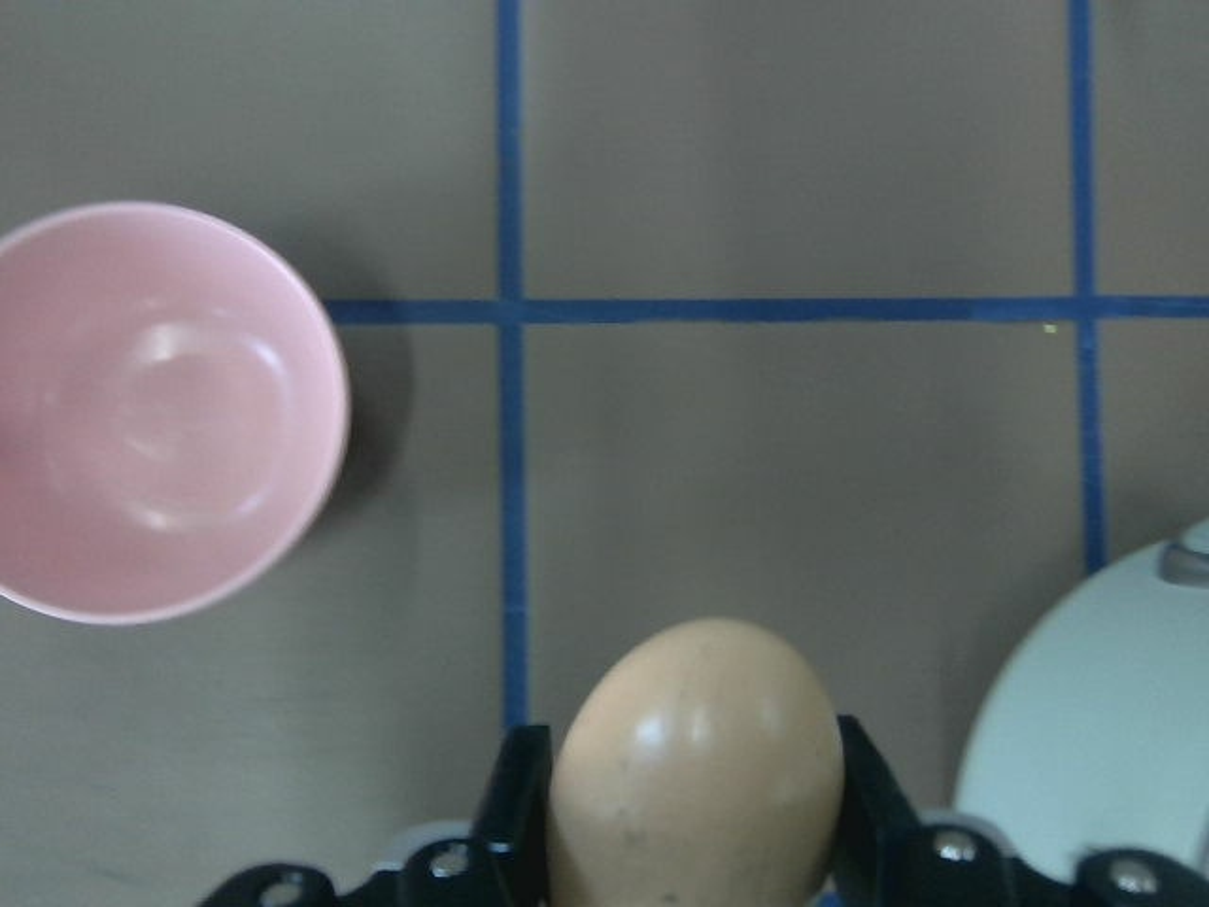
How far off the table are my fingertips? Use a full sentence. The fingertips are 17.1 centimeters off the table.
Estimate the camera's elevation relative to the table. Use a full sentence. The camera is 33.3 centimeters above the table.
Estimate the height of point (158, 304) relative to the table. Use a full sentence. Relative to the table, the height of point (158, 304) is 2.8 centimeters.
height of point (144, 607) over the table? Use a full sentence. Point (144, 607) is 3.6 centimeters above the table.
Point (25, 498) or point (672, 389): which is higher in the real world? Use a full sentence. Of point (25, 498) and point (672, 389), point (25, 498) is higher.
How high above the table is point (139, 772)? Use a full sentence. Point (139, 772) is 0.0 centimeters above the table.
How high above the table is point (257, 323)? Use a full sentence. Relative to the table, the height of point (257, 323) is 2.0 centimeters.
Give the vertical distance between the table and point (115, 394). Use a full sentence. Relative to the table, the height of point (115, 394) is 1.7 centimeters.
